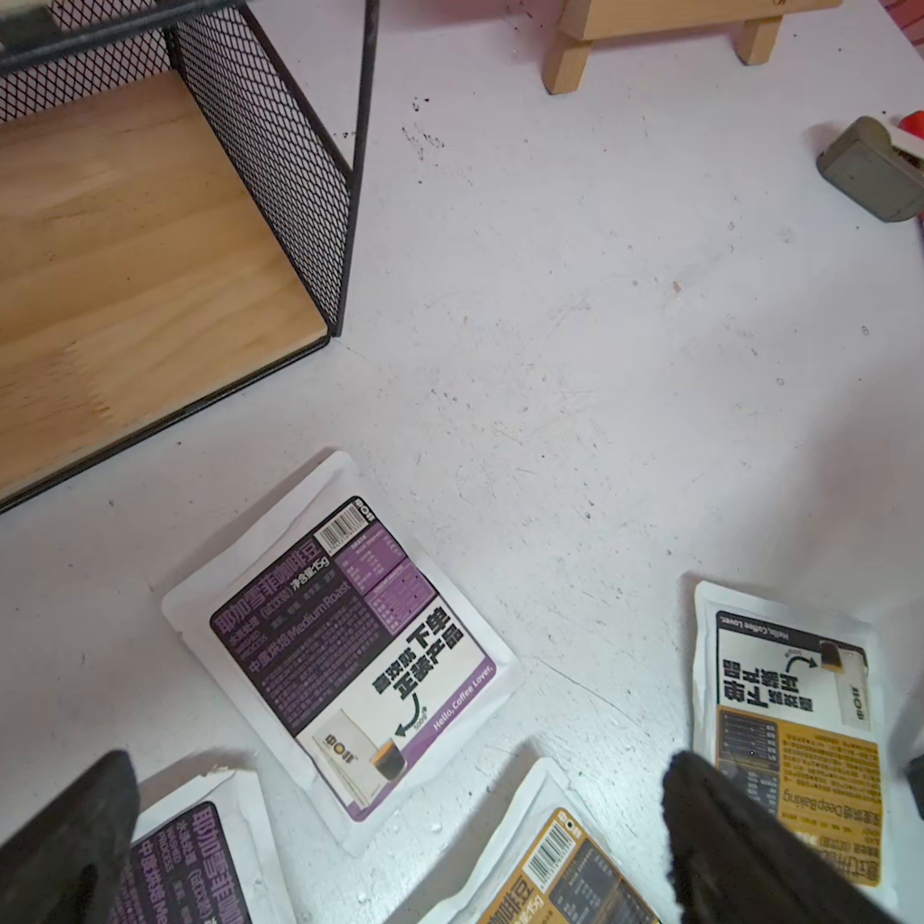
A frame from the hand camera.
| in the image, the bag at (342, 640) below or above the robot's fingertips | Above. |
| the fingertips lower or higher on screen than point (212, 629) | Lower. |
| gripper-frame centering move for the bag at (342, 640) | 2 cm left, 7 cm down. |
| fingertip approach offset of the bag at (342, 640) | 11 cm. |
